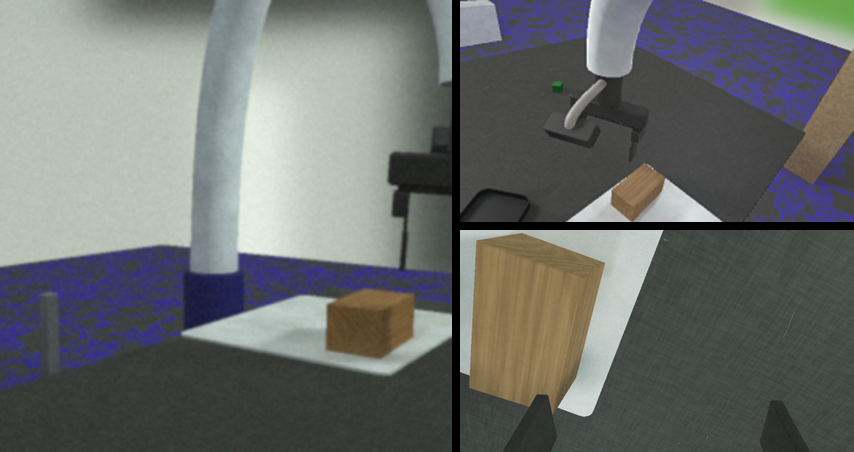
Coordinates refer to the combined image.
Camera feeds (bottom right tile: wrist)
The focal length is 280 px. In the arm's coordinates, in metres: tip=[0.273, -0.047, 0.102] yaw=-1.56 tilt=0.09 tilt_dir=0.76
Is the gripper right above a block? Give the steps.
Block: pixel (529, 317)
Going straight down, the gripper lands at: (666, 345)
Offset right in the picture: about -0.071 m
Offset up in the picture: about 0.037 m
Picture right, in the arm's axes = (cos(yaw), sin(yaw)) = (cos(-1.56), sin(-1.56)) = (0.011, -1.000)
Picture up, in the arm's axes = (-sin(yaw), cos(yaw)) = (1.000, 0.011)
Move = offset right * picture right + offset up * picture up = -0.071 * (0.011, -1.000) + 0.037 * (1.000, 0.011) = (0.036, 0.071) m
New position = tip + move = (0.273, -0.047) + (0.036, 0.071) = (0.309, 0.024) m
Length of the move = sqrt(0.036^2 + 0.071^2) = 0.080 m
Lined up (within 0.02 m)? 0.080 >= 0.02, so no
